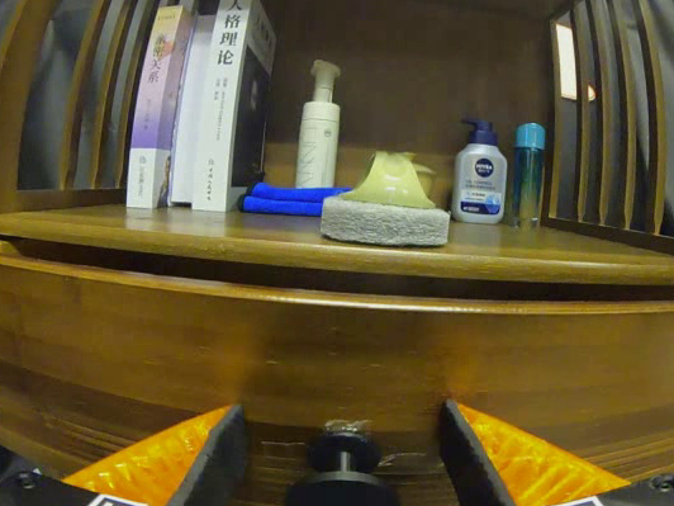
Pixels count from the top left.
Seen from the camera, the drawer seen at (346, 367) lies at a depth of 14.0 centimeters.
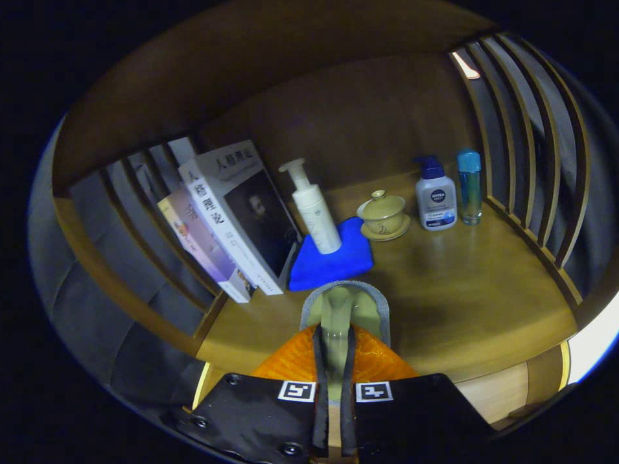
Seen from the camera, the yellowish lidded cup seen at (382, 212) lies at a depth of 31.2 centimeters.
